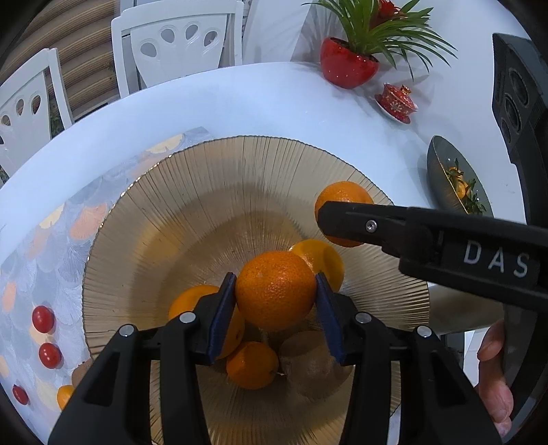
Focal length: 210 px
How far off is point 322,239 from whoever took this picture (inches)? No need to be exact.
8 in.
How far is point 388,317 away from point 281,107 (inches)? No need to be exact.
14 in.
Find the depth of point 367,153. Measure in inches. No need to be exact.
13 in.
